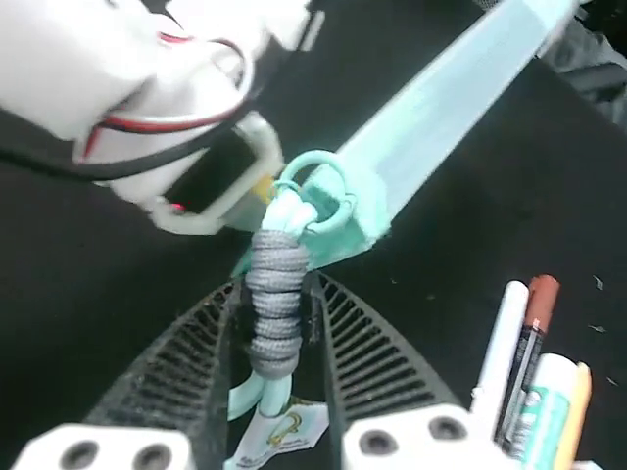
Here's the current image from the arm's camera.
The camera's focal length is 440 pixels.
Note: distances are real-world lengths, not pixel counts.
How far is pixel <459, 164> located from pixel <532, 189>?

58 mm

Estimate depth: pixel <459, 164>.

319 mm

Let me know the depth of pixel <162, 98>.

109 mm

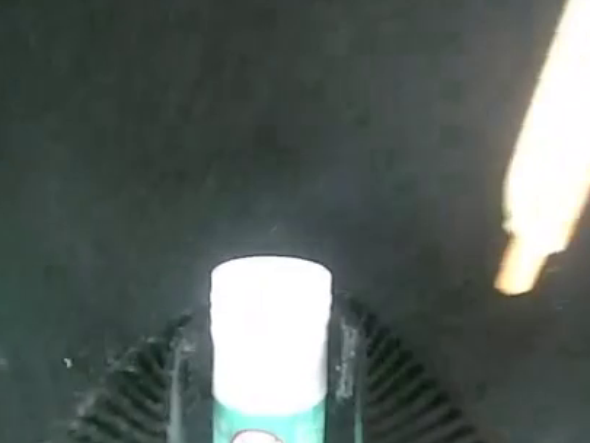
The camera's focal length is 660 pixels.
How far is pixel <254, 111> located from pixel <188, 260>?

35 mm

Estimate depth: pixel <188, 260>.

139 mm

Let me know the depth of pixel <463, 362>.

148 mm

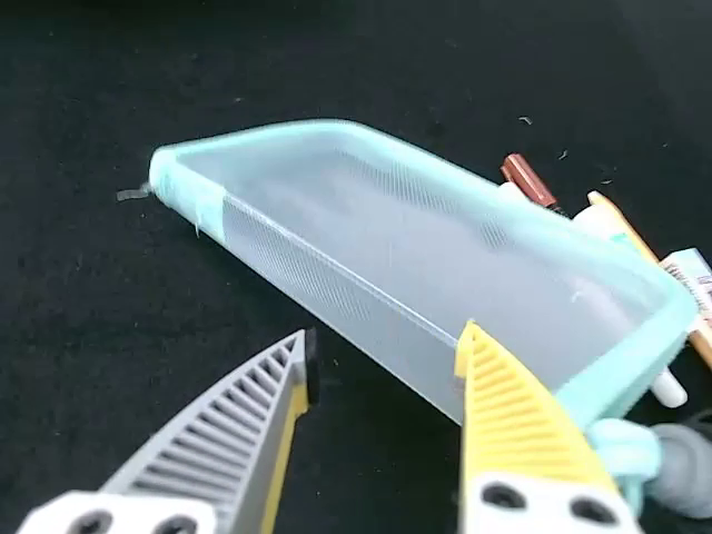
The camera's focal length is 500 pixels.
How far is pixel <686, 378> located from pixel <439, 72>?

238 mm

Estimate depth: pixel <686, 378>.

257 mm

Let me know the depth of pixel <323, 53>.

348 mm

